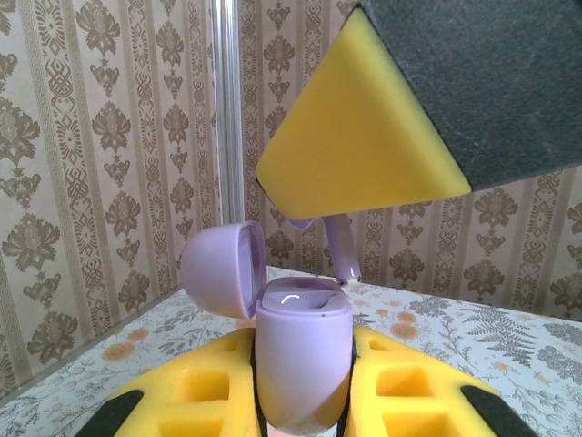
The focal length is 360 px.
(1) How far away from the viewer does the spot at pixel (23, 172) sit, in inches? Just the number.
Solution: 16.6
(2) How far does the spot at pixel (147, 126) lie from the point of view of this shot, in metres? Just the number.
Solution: 0.591
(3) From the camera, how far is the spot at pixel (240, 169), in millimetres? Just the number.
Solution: 801
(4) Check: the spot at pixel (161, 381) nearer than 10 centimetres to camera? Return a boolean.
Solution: True
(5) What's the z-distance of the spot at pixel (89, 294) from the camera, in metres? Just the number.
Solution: 0.523
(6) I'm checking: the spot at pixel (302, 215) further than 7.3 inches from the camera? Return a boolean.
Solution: False
